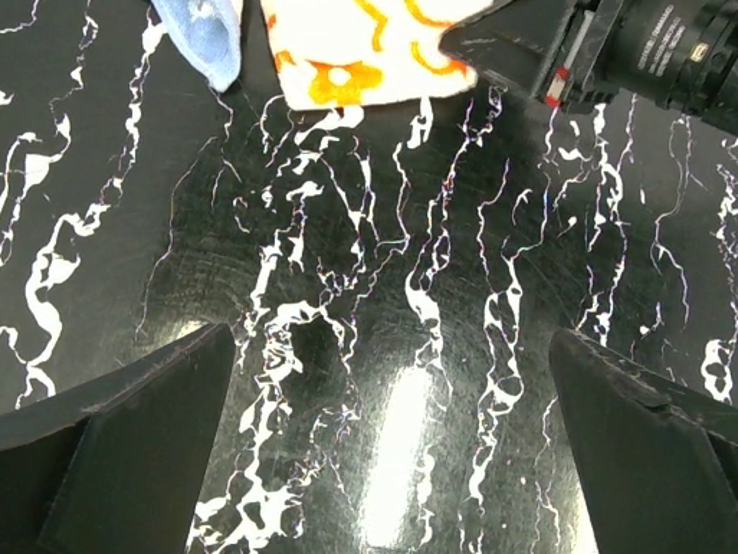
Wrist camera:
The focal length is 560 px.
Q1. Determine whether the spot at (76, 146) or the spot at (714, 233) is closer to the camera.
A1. spot at (76, 146)

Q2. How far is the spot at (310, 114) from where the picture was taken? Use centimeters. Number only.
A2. 36.3

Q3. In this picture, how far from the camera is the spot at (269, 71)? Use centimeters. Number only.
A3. 36.3

